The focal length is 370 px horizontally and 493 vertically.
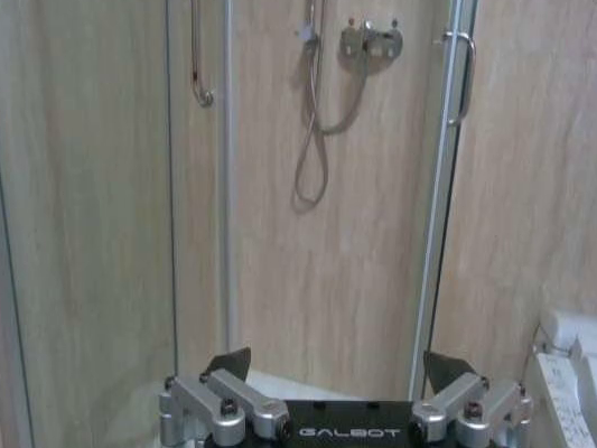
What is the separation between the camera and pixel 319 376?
1.423 meters

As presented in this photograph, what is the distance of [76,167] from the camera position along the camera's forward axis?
2.044 ft

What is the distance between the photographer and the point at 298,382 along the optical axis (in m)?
1.445

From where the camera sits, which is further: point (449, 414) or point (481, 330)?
point (481, 330)

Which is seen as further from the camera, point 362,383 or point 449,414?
point 362,383

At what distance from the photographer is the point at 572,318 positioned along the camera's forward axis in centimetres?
109.2

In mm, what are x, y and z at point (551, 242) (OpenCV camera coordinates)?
(859, 47, 1181)

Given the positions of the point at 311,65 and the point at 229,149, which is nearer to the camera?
the point at 229,149

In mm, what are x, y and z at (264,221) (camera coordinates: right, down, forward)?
(-127, -7, 1401)

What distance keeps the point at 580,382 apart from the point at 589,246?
1.353ft

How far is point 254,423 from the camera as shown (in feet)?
0.439

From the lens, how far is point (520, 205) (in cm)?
119.3

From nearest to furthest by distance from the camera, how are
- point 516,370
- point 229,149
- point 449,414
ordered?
point 449,414
point 229,149
point 516,370

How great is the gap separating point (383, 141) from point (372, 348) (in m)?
0.579

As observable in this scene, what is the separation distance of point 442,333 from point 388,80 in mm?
705

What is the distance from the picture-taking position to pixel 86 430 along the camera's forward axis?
810mm

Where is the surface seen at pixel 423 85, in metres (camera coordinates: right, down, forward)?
(0.418, -0.345, 1.198)

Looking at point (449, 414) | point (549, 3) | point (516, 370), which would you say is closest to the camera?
point (449, 414)

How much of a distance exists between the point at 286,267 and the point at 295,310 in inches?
5.27

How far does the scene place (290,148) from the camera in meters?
1.349

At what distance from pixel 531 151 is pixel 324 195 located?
2.324 ft

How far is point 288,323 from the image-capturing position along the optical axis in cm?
142.7

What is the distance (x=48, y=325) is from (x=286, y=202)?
79.0 cm
